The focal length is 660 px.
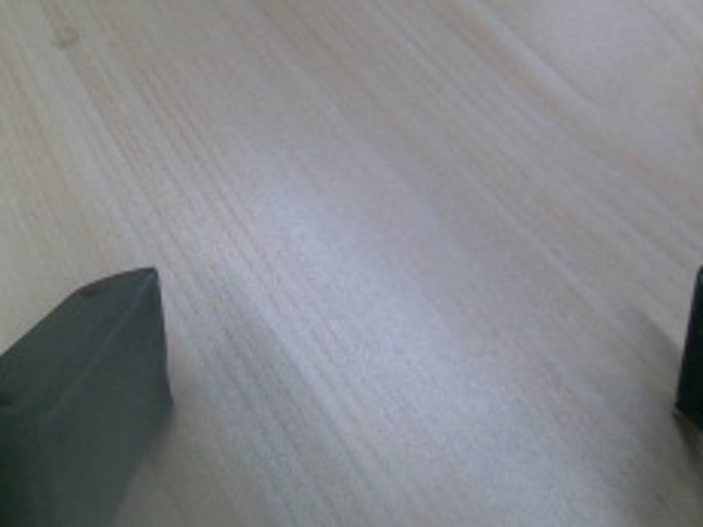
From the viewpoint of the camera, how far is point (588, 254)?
115 millimetres

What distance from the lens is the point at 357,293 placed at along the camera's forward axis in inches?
4.46

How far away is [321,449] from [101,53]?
9.7cm

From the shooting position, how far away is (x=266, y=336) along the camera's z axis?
0.11 m

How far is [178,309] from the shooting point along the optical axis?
0.11m

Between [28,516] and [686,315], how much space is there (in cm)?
10.0

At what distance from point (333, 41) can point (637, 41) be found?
0.07m

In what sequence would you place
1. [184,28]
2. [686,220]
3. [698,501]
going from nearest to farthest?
[698,501], [686,220], [184,28]

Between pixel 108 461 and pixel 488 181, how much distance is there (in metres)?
0.08

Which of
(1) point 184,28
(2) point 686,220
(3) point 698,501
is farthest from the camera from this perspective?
(1) point 184,28

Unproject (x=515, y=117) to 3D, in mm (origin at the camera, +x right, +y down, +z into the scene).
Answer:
(33, -29, 130)

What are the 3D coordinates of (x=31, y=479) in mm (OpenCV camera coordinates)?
(-30, 20, 61)

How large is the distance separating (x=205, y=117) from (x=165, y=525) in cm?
7.7

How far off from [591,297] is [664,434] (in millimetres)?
24

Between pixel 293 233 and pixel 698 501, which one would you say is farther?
pixel 293 233

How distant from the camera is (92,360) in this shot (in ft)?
0.23

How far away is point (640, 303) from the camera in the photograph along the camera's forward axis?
0.11 metres

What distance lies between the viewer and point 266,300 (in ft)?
0.37

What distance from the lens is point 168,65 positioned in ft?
0.46

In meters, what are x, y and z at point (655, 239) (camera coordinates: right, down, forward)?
(0.054, -0.004, 0.116)

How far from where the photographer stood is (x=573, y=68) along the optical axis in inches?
5.35

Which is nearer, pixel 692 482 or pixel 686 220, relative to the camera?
pixel 692 482

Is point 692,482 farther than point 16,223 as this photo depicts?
No
